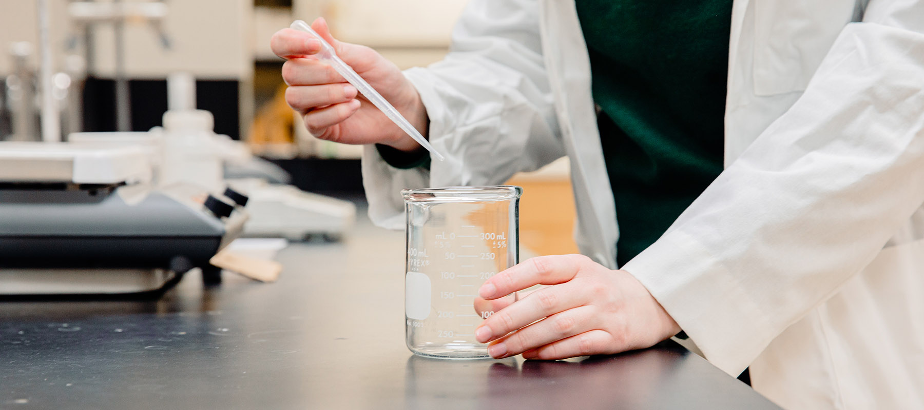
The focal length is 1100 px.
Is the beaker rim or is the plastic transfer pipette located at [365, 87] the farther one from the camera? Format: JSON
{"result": "plastic transfer pipette"}
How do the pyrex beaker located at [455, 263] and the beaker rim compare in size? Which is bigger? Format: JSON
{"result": "pyrex beaker"}
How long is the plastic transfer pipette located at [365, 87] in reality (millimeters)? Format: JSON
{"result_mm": 148}
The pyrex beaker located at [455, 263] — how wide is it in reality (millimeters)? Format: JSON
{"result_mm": 70}
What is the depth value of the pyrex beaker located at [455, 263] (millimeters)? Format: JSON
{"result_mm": 709}
